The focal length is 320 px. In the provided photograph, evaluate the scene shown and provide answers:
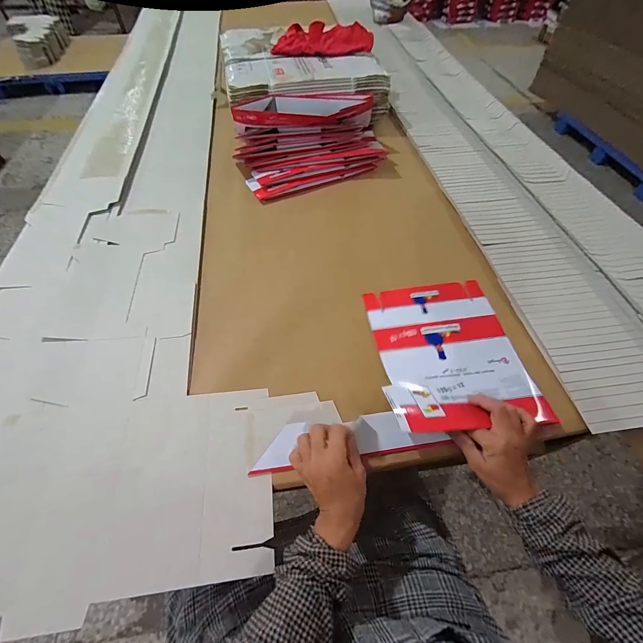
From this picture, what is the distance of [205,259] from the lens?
65.9 centimetres

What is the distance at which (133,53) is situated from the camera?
1.37 m

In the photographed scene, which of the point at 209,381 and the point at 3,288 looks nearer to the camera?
the point at 209,381

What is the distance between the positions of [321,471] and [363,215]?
57.5cm

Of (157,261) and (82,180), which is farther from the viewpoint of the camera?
(82,180)

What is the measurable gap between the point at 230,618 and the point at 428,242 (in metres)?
0.75

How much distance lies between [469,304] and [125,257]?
69.5 cm

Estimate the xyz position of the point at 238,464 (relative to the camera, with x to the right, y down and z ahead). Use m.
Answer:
(-0.116, 0.201, 0.445)

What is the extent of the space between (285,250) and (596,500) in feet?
4.41

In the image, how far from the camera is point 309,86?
2.978 feet

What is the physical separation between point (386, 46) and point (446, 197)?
1.16 metres

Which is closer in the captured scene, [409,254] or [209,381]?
[209,381]

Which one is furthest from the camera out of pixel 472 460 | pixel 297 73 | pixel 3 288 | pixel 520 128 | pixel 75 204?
pixel 520 128

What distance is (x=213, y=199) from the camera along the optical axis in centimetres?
76.7

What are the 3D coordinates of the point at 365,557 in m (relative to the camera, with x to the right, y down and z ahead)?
(0.065, 0.348, 0.469)

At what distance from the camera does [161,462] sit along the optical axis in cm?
43.0

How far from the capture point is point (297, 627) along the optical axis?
316 mm

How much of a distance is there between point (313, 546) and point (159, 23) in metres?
2.27

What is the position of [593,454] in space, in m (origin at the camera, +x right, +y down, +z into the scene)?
(1.019, 0.499, 1.193)

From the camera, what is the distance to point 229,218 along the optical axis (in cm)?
72.9

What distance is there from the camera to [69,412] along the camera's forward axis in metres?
0.47

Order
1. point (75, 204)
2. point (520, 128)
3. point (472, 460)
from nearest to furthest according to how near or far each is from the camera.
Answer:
point (472, 460), point (75, 204), point (520, 128)

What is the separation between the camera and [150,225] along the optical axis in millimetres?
726
